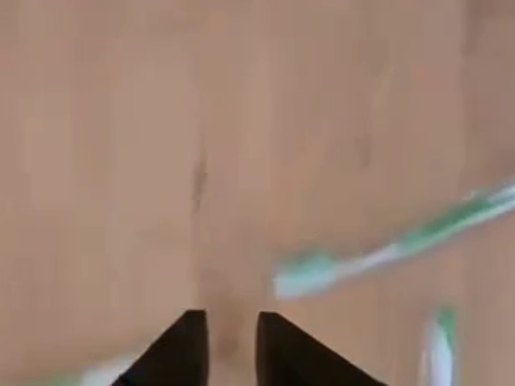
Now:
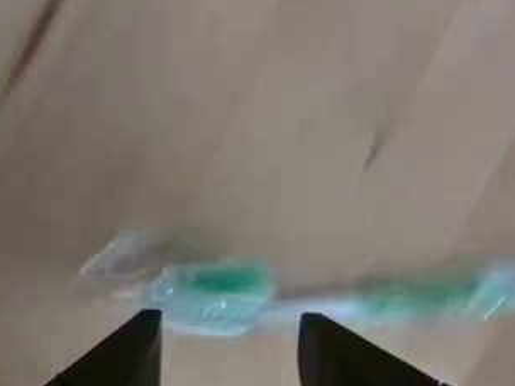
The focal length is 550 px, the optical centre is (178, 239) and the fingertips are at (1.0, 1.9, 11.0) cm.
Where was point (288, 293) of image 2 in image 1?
[353, 254]
